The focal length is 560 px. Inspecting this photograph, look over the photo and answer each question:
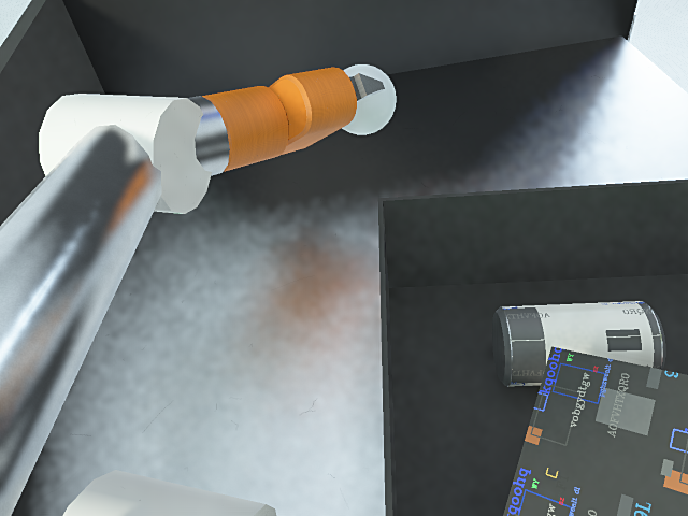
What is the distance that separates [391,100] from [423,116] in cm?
21.3

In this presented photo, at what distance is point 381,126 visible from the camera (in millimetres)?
604

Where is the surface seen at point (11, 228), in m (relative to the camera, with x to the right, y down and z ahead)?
(-0.167, -0.015, 0.279)

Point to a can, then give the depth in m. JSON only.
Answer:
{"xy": [575, 332], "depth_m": 0.435}

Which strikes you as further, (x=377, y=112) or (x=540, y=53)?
(x=540, y=53)

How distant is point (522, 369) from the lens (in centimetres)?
43.9

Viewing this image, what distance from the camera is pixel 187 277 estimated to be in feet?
2.03

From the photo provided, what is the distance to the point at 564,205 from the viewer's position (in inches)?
19.13

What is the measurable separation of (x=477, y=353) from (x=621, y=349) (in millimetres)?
122

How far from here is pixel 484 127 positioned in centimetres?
75.8

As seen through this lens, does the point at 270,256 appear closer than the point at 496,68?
Yes

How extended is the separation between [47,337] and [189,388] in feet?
0.98

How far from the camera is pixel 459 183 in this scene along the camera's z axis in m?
0.68

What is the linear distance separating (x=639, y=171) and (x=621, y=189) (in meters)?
0.23

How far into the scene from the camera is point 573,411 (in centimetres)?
34.4

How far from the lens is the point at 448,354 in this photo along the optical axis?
0.51 m

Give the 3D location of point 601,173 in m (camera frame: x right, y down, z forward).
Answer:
(0.309, -0.101, 0.667)
